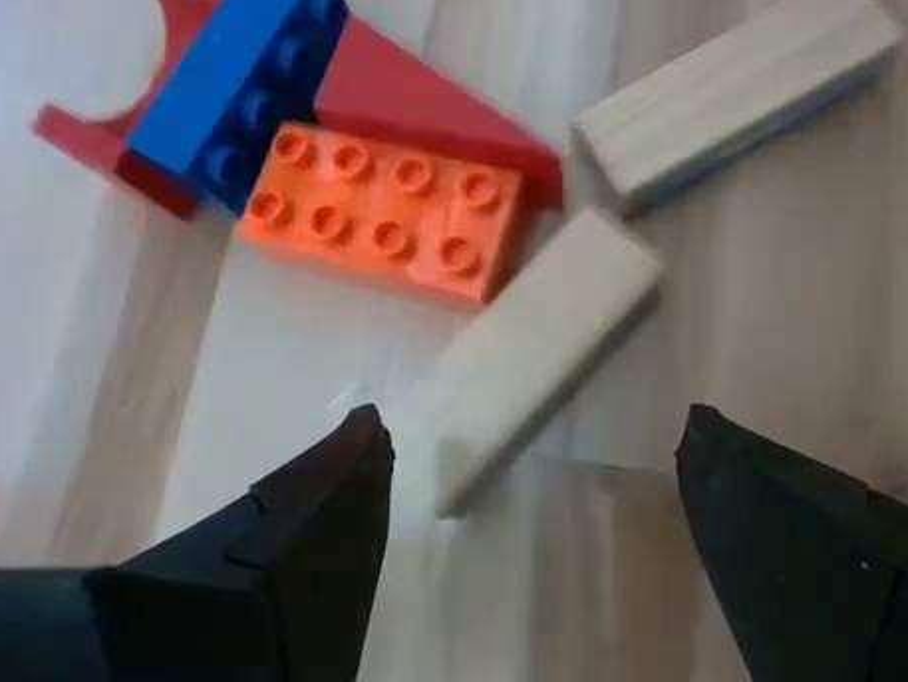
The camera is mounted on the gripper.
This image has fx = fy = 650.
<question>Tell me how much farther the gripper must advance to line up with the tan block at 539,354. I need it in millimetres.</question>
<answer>35 millimetres</answer>
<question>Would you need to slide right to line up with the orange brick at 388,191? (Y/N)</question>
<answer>N</answer>
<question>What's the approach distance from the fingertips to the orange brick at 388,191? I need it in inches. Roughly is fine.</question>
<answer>2 inches</answer>
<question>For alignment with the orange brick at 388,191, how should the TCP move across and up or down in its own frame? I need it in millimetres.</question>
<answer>30 millimetres to the left / 34 millimetres up</answer>
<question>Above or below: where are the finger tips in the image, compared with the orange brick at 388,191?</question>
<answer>below</answer>
